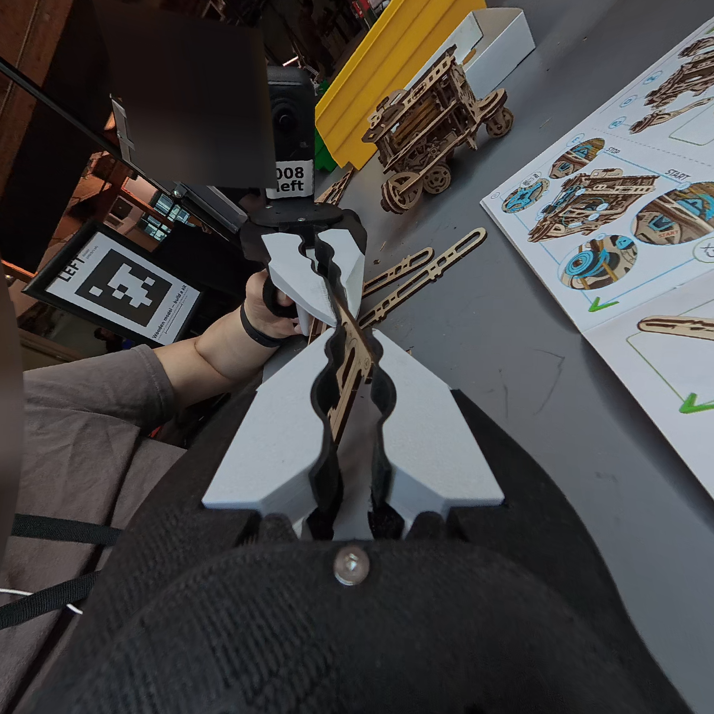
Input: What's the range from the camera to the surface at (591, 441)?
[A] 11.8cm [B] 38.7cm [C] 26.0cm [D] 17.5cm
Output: A
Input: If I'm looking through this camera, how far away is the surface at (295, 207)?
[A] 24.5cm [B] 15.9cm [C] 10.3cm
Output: A
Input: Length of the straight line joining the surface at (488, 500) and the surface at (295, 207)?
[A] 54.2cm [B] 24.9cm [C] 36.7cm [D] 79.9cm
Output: B
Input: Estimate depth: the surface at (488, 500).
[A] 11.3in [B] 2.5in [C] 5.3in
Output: B
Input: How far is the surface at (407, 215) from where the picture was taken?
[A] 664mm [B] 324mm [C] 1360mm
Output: B
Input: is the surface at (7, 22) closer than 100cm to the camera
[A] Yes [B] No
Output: B
